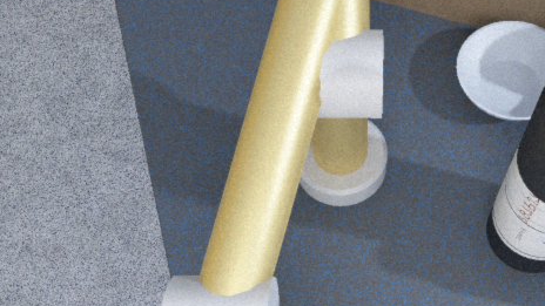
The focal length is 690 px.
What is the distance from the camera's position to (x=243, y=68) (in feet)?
2.637

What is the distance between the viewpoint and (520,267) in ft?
2.116

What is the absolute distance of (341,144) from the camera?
0.632m

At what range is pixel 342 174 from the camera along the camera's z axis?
2.247 feet

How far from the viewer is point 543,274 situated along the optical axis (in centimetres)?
64.8

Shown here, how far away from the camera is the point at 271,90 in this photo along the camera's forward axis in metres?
0.538
